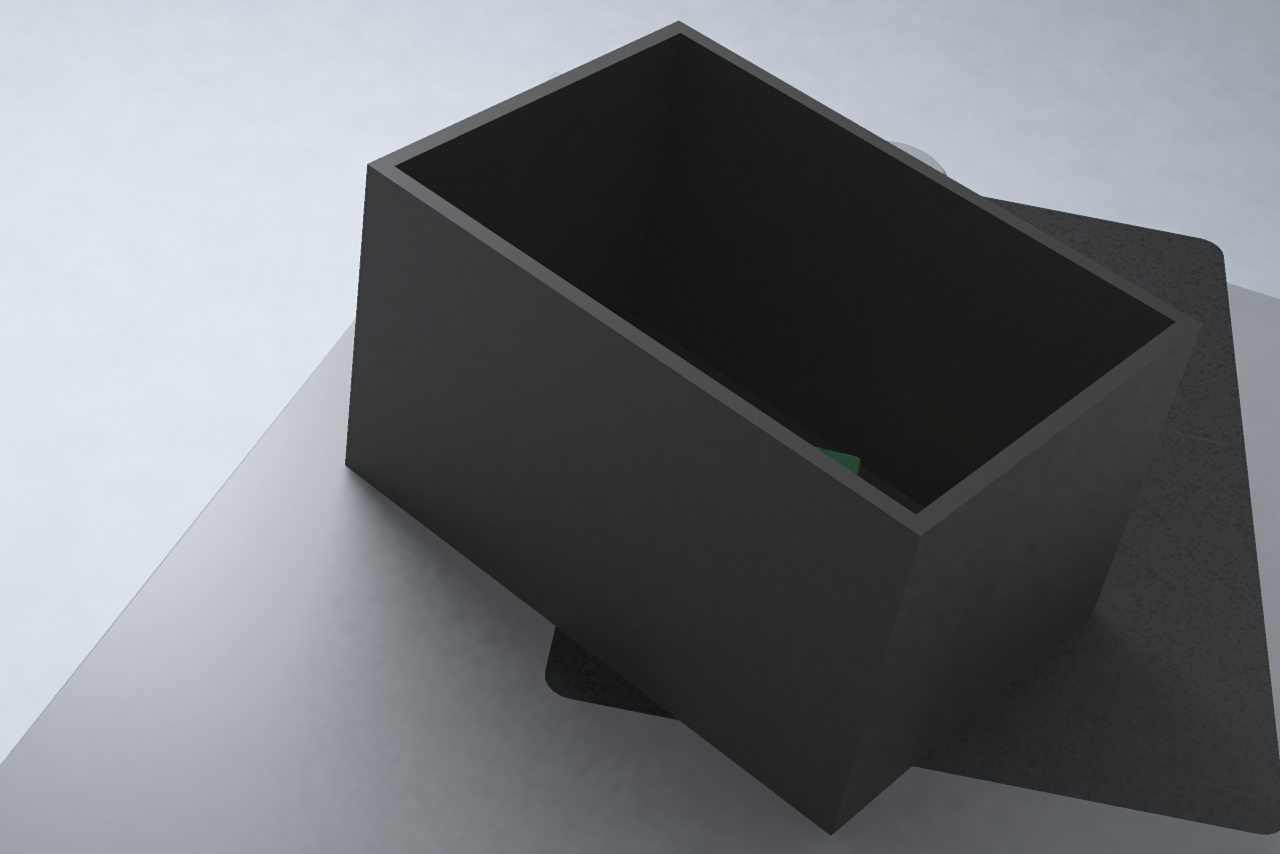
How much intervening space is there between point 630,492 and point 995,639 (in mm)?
221

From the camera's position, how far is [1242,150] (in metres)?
3.02

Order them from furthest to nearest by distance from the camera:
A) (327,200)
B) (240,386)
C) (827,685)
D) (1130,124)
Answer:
(1130,124) > (327,200) > (240,386) > (827,685)

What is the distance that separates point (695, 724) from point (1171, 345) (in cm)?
32.8

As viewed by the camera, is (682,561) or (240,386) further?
(240,386)

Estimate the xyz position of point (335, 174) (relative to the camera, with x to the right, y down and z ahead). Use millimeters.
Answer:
(-359, -298, 2692)

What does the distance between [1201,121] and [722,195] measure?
180.0 centimetres

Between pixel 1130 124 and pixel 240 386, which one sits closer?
pixel 240 386

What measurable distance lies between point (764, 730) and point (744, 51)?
76.40 inches

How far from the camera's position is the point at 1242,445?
151.8 cm

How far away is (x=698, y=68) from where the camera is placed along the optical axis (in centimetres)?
139.4

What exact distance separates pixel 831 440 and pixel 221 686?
0.43 m

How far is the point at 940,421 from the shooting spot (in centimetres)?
138.2

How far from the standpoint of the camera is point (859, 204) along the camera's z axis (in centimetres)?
135.2

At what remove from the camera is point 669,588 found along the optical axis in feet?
3.99

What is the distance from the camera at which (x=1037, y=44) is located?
3160mm

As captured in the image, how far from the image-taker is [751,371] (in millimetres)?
1476

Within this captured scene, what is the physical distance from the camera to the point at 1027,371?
1318mm

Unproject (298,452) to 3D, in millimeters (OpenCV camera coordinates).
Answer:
(-207, 15, 1385)

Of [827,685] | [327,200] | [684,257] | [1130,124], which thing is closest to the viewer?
[827,685]

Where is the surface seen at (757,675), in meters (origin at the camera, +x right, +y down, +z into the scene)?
(0.062, 0.130, 1.198)

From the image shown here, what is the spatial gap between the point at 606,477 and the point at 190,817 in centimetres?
27.7

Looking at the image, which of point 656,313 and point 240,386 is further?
point 240,386
